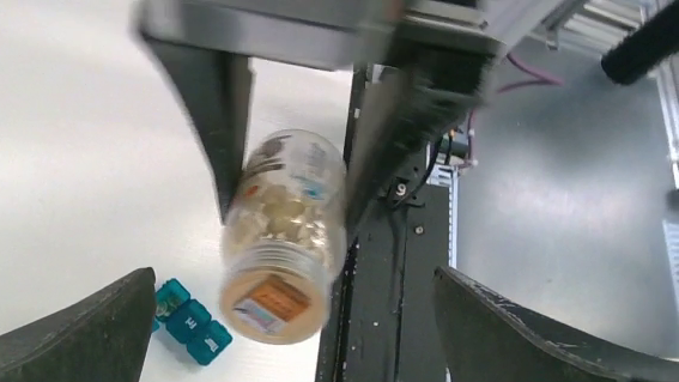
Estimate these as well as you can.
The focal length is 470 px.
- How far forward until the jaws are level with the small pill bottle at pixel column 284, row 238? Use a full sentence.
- In the pointing direction, the distance still to close between the jaws and the small pill bottle at pixel column 284, row 238 is 0.8 inches.
